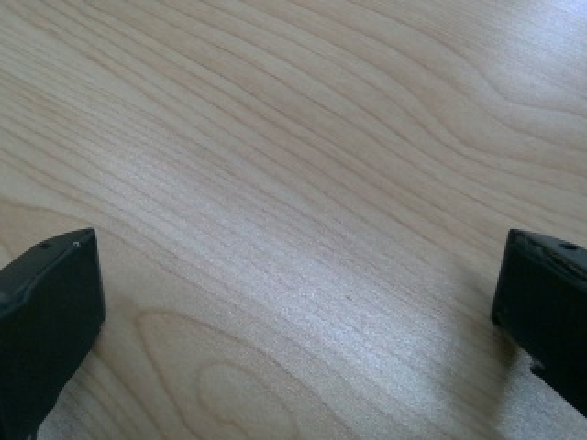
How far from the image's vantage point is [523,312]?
0.08m

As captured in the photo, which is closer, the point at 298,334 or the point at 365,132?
the point at 298,334

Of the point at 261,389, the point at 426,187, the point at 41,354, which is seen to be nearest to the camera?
the point at 41,354

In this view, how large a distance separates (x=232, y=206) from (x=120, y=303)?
38 mm

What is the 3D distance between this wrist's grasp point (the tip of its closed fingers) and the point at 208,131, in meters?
0.04

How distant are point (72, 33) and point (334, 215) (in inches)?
4.48

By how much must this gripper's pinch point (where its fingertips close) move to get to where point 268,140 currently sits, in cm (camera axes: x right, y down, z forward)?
(-0.7, -3.0, 0.7)

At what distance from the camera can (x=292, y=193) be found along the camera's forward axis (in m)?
0.11

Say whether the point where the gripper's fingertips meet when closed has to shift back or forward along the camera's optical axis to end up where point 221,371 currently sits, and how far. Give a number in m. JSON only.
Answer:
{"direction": "back", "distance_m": 0.023}

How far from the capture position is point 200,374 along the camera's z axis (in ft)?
0.29

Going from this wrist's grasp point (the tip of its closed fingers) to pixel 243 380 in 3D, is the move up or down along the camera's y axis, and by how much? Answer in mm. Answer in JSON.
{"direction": "down", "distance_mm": 30}

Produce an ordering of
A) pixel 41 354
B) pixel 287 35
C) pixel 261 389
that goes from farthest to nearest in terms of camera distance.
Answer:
1. pixel 287 35
2. pixel 261 389
3. pixel 41 354

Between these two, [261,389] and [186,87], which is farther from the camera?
[186,87]

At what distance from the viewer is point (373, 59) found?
138 millimetres

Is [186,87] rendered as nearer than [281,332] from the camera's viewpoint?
No

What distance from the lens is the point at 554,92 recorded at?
0.444 ft

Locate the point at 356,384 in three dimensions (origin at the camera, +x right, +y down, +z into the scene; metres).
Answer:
(0.014, 0.037, 0.091)

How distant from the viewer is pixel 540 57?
143 mm

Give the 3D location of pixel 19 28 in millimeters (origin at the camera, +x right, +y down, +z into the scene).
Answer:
(-99, -69, 135)

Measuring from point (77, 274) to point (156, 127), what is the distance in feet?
0.20

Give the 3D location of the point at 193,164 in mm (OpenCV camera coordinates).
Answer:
(-29, -16, 114)

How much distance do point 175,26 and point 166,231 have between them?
0.266 feet

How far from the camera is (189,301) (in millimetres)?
97

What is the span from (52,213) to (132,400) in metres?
0.06

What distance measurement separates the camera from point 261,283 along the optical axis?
10.0 cm

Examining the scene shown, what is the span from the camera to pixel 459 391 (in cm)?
9.2
